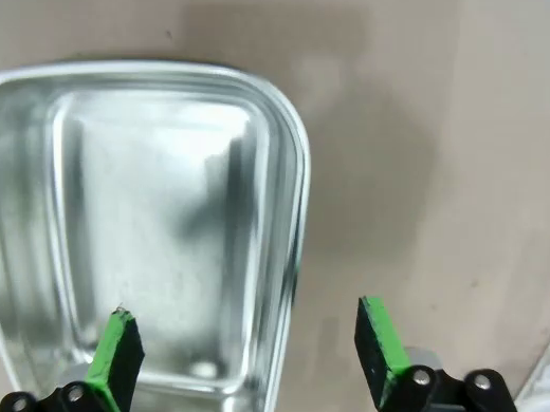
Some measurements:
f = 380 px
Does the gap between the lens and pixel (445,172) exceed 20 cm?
Nope

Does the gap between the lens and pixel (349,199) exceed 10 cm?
Yep

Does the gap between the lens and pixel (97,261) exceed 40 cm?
Nope

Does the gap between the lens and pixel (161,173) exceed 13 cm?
Yep

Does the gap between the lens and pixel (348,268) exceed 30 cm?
Nope

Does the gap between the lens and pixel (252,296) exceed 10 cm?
Yep

